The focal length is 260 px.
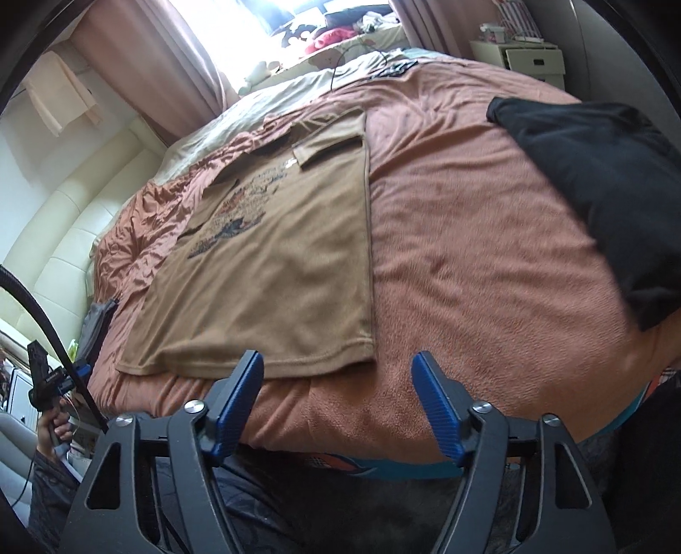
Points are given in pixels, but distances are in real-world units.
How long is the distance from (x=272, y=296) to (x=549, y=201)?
0.983ft

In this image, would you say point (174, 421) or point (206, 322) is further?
point (206, 322)

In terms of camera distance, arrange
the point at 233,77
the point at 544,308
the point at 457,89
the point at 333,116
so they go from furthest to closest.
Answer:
the point at 233,77 → the point at 333,116 → the point at 457,89 → the point at 544,308

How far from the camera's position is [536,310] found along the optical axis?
150mm

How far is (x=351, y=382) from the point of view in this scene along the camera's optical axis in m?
0.189

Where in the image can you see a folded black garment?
(596,179)

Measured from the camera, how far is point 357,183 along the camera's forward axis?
328 mm

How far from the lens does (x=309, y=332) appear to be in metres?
0.230

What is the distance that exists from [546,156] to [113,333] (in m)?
0.952

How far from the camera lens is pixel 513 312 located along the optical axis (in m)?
0.159

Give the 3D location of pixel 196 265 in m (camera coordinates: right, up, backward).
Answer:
(-0.257, 0.040, -0.434)

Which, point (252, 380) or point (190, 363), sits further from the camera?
point (190, 363)

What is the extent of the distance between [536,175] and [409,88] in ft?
1.463

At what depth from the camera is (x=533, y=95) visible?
0.305 m

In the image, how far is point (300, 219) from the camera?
0.343m

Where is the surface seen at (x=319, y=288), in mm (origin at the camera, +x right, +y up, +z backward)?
(-20, 0, -256)

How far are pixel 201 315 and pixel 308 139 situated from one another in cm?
47.2

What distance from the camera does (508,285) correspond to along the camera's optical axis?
172 millimetres
